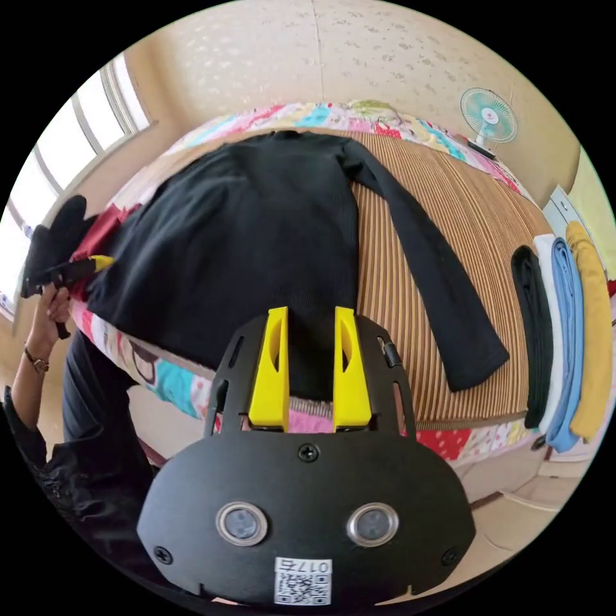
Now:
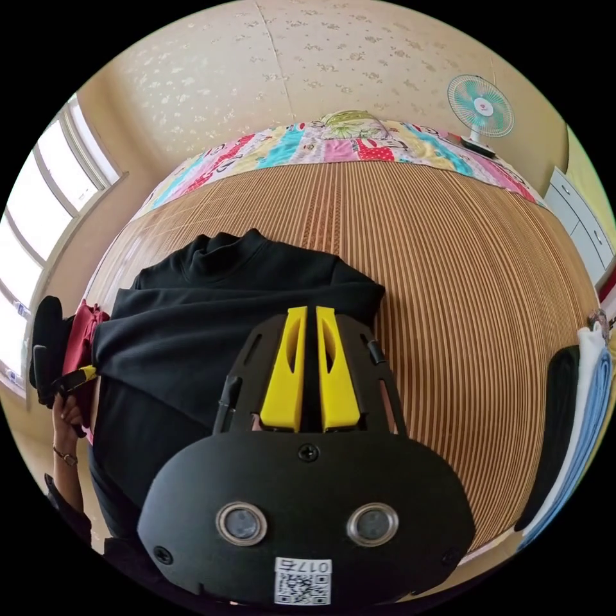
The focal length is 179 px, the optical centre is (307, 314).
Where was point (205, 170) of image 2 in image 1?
[242, 123]
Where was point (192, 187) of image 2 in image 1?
[231, 133]
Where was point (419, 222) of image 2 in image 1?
[408, 169]
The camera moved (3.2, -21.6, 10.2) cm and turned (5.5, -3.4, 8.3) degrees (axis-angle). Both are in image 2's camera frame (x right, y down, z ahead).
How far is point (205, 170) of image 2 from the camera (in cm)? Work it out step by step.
Same point in image 1: (242, 123)
Lens distortion: too large to triangulate
Estimated depth ≈ 60.7 cm
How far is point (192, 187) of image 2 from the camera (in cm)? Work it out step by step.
Same point in image 1: (231, 133)
Lens distortion: too large to triangulate
Estimated depth ≈ 53.0 cm
